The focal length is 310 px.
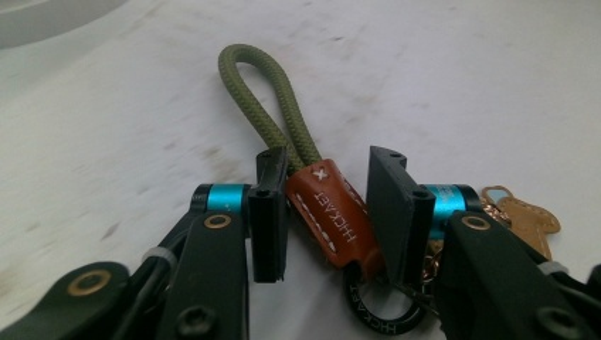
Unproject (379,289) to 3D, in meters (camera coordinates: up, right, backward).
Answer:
(-0.037, 0.024, -0.094)

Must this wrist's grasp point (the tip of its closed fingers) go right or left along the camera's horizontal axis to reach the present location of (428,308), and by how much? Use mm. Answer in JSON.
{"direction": "right", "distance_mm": 27}

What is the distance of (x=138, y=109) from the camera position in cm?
13.0

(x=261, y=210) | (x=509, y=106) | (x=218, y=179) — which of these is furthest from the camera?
(x=509, y=106)

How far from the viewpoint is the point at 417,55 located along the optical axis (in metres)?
0.153

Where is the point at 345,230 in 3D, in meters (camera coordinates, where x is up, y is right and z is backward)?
(-0.017, 0.013, -0.089)

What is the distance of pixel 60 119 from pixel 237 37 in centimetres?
8.6

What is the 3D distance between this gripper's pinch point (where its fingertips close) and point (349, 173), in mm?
14

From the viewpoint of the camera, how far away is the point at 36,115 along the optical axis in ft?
0.414

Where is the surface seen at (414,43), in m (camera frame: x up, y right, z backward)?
(0.065, 0.058, -0.157)

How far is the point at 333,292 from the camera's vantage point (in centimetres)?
10.1

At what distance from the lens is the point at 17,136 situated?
12.1 cm

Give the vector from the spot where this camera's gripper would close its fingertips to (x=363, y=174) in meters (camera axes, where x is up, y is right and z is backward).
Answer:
(0.006, 0.015, -0.008)

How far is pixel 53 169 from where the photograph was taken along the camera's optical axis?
116mm

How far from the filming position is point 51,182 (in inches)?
4.46

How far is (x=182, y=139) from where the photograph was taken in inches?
4.89

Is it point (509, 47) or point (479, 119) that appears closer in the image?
point (479, 119)

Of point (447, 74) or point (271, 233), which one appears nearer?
point (271, 233)

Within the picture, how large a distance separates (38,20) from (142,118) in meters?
0.073

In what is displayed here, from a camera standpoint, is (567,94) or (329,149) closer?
(329,149)

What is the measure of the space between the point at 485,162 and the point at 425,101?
0.120 ft

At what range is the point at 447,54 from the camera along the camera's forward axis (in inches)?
6.07

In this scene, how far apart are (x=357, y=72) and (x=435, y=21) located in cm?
6.1

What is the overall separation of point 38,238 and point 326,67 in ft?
0.431

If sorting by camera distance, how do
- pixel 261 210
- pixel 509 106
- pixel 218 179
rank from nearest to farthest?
pixel 261 210 → pixel 218 179 → pixel 509 106

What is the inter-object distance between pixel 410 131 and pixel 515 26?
100 mm

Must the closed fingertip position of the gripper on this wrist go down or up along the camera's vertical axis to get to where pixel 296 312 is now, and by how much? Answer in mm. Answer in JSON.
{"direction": "down", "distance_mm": 38}
